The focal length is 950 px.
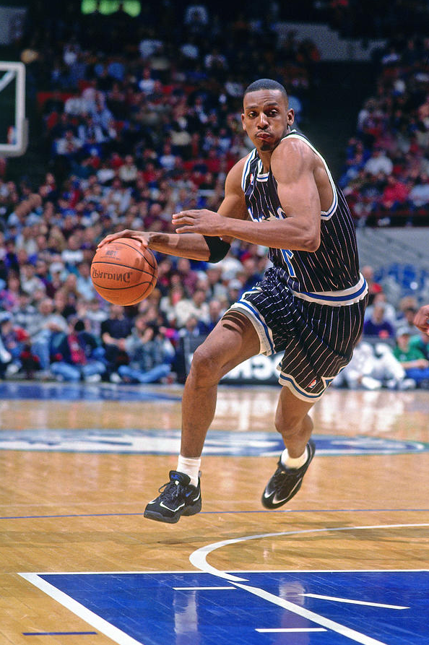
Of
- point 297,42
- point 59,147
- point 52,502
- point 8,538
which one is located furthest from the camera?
point 297,42

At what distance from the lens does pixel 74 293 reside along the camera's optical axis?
15765 mm

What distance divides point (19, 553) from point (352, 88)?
2139 cm

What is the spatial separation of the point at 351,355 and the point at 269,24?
20123 millimetres

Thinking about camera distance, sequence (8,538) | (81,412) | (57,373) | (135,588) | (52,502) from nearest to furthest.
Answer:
(135,588) → (8,538) → (52,502) → (81,412) → (57,373)

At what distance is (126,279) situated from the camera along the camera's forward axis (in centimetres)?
469

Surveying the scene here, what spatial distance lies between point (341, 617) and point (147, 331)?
1209 cm

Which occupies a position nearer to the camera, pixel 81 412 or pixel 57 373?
pixel 81 412

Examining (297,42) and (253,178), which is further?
(297,42)

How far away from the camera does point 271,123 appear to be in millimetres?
4746

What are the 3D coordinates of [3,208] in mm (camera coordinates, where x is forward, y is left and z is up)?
(17763, 3947, 2139)

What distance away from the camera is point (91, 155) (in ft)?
66.0

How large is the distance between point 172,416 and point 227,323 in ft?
19.9

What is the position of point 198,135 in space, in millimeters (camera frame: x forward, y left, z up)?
(21326, 366, 4210)

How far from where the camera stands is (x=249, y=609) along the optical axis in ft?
11.2

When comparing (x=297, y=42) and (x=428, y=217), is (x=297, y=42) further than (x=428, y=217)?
Yes

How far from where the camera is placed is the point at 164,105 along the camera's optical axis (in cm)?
2134

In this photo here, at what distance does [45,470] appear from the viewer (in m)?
6.82

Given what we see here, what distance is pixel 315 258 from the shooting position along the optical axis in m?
4.96

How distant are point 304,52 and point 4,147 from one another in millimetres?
15017

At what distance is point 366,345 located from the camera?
15.7m

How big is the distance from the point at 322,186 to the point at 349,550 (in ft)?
5.92

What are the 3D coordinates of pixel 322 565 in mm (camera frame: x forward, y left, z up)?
(4200, -478, -1079)
